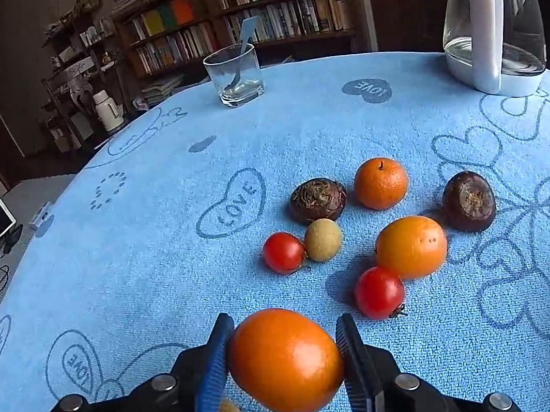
The large orange at (284, 360) and the small tan fruit at (324, 237) are 12 cm apart.
Of the two, the white handle and the large orange at (284, 360), the farther is the white handle.
